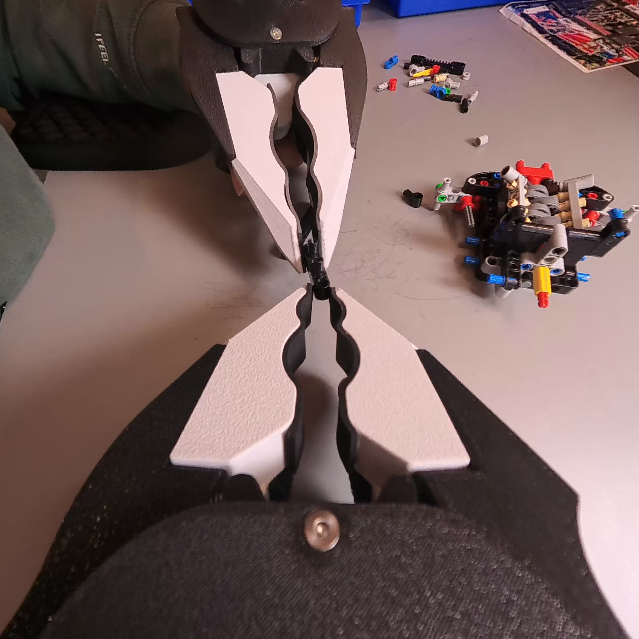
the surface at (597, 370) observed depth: 16.1 cm
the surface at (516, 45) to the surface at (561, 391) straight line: 39.6 cm
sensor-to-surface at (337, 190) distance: 15.8 cm
